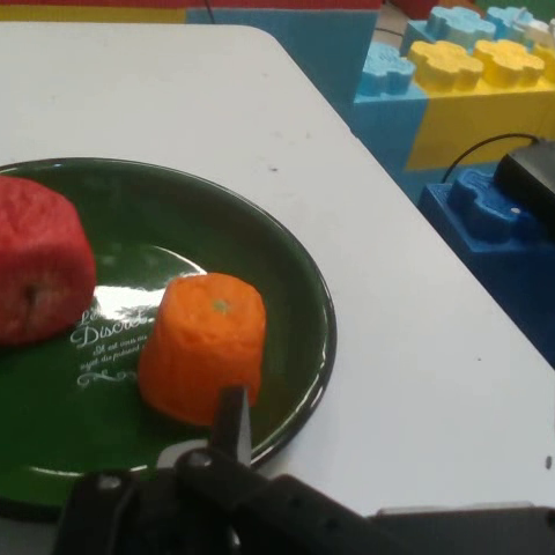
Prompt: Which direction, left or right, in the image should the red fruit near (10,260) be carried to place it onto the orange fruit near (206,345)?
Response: Right

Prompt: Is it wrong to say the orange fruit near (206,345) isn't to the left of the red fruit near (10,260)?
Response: No

